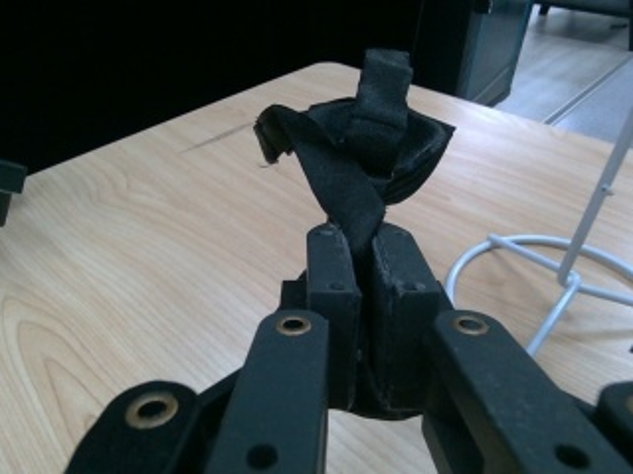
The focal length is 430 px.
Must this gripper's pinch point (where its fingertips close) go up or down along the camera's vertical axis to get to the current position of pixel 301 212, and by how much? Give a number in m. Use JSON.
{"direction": "up", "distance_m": 0.026}

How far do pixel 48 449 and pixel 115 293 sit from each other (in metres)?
0.10

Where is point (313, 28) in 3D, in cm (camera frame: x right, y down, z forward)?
(-0.9, -63.2, 129.6)

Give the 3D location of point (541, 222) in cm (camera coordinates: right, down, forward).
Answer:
(16.8, -1.1, 31.8)

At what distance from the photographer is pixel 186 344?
244 millimetres

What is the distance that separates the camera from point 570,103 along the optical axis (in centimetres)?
193.0

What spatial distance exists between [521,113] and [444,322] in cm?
207.5

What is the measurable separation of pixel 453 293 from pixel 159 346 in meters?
0.18

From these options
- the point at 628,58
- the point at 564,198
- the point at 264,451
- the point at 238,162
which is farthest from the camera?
the point at 628,58

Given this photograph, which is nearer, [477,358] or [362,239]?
[477,358]

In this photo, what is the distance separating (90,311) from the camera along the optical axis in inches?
10.46

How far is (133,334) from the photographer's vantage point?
9.87 inches

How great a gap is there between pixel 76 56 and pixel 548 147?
2.598 feet

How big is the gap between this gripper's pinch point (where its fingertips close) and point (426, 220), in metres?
0.22

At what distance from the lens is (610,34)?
2.67 meters

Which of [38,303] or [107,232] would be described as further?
[107,232]

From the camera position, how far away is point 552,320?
0.732 ft

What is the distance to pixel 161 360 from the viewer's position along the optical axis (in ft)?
0.78

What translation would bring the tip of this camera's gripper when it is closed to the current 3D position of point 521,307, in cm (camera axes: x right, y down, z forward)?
(11.3, 3.6, 14.5)

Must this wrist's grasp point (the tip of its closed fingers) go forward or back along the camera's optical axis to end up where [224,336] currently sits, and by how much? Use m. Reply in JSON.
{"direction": "forward", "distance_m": 0.136}

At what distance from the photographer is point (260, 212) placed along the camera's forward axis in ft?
1.11

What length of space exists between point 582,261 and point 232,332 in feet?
0.77

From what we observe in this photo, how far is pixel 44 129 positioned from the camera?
2.574 feet

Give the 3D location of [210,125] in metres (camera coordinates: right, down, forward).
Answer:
(-0.112, -0.119, 0.457)

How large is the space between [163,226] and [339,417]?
0.20 meters

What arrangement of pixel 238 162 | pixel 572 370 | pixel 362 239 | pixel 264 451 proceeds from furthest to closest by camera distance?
pixel 238 162 → pixel 572 370 → pixel 362 239 → pixel 264 451

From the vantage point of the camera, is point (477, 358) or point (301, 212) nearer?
point (477, 358)
